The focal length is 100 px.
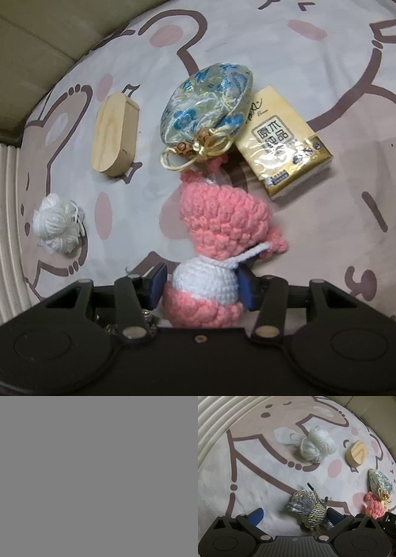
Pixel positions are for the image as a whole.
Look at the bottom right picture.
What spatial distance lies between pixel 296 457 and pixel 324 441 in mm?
61

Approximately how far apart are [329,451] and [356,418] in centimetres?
27.3

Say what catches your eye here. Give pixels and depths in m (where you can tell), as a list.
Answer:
- ribbed white panel [209,422]
- bedsheet [244,463]: 0.163 m

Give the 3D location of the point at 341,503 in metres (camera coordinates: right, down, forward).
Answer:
(0.089, 0.051, 0.175)

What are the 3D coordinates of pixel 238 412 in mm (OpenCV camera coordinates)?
(-149, -172, 184)

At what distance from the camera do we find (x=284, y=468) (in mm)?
172

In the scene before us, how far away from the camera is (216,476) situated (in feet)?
0.484

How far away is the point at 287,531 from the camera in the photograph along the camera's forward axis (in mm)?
142

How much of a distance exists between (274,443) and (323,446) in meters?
0.094

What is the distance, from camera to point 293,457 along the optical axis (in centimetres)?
18.1

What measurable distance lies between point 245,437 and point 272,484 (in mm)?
121

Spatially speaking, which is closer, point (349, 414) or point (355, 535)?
point (355, 535)

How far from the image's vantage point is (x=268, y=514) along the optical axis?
144mm

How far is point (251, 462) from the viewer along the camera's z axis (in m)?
0.166

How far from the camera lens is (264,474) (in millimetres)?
163

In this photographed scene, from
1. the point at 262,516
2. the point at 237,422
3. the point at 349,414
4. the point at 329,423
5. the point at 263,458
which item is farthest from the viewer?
the point at 349,414

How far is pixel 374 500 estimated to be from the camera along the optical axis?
0.168 metres

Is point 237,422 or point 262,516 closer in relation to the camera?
point 262,516
